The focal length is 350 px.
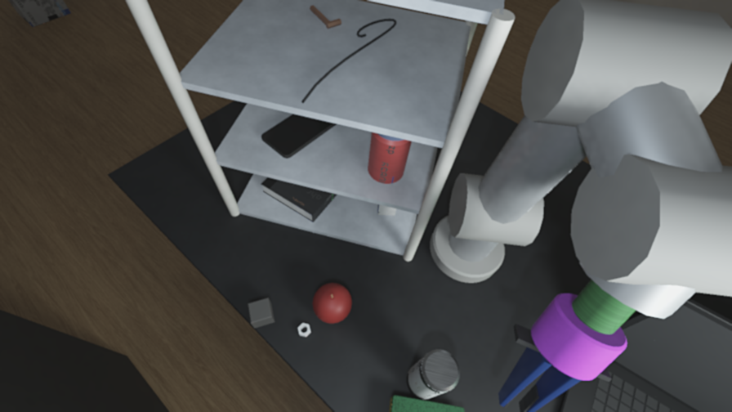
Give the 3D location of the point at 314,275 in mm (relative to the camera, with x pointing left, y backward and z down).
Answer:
(98, -678, 133)

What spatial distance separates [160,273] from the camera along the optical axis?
1.411 m

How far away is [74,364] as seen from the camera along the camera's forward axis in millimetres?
868

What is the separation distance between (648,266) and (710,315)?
31.5 cm

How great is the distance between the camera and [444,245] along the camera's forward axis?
0.691 meters

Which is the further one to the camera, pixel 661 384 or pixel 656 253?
pixel 661 384

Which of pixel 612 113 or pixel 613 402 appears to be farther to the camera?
pixel 613 402

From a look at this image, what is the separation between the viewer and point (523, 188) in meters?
0.455

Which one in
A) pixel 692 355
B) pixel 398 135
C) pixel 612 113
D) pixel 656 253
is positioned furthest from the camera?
pixel 692 355

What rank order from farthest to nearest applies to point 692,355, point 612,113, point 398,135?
point 692,355
point 398,135
point 612,113

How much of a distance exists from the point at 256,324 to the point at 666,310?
1.807 ft

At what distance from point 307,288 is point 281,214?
0.169m

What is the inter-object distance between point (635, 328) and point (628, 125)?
0.403 meters

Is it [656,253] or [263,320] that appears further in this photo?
[263,320]

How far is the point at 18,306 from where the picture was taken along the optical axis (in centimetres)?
130.8

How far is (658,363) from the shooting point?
1.825ft

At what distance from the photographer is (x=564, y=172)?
41.9 centimetres

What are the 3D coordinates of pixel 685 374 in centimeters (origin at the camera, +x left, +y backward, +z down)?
(-49.0, -54.1, 25.9)

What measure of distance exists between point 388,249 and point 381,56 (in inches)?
14.23

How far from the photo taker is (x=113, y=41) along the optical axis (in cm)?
218.2

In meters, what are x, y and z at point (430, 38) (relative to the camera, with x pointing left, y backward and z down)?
(-0.102, -0.555, -0.265)

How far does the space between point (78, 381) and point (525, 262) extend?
40.95 inches

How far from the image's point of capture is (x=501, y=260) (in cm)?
68.3
